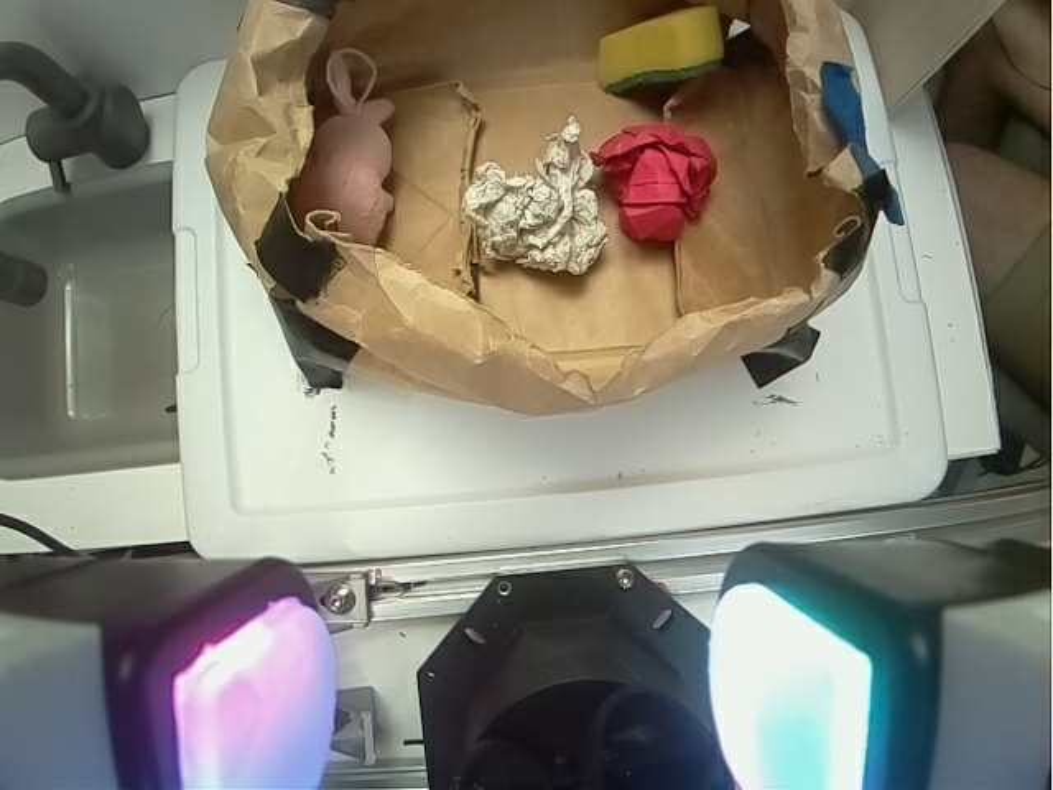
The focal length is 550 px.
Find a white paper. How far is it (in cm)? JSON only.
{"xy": [537, 209], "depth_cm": 24.6}
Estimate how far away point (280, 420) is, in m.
0.290
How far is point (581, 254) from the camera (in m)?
0.264
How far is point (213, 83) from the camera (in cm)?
30.5
